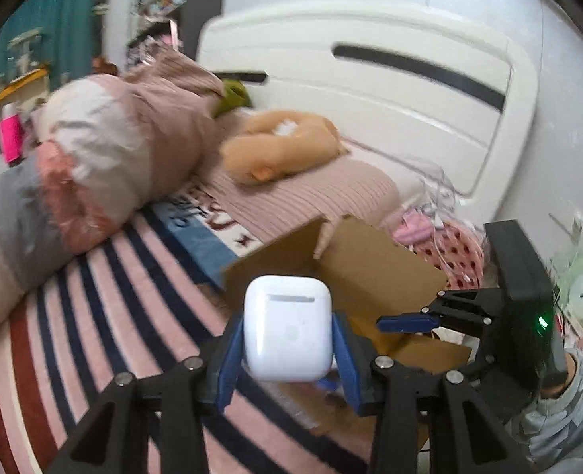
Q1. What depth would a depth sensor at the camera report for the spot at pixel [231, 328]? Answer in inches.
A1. 4 inches

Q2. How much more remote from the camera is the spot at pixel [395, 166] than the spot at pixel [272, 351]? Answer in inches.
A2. 18 inches

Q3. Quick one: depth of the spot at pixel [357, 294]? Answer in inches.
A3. 11 inches

